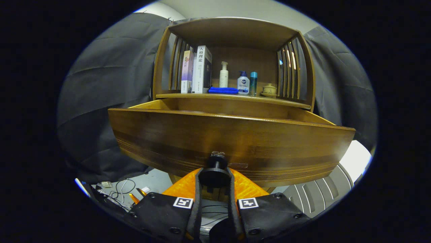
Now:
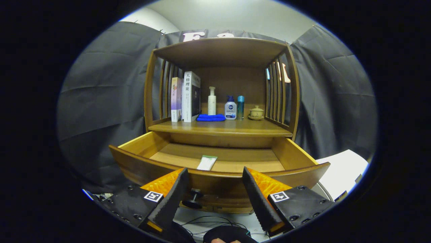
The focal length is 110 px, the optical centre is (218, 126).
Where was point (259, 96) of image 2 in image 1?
[271, 77]
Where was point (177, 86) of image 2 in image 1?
[190, 58]
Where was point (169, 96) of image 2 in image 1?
[180, 69]
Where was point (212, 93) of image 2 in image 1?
[224, 68]
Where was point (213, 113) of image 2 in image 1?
[225, 86]
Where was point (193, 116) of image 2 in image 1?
[204, 87]
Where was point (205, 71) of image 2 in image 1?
[217, 50]
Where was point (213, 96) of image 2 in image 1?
[226, 71]
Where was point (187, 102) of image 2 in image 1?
[199, 72]
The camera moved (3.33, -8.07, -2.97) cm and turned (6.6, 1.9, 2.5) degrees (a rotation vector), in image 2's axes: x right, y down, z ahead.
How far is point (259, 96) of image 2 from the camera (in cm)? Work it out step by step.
In image 1: (271, 77)
Lens distortion: too large to triangulate
Depth: about 61.2 cm
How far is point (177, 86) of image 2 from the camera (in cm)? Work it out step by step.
In image 1: (190, 58)
Lens distortion: too large to triangulate
Depth: about 45.2 cm
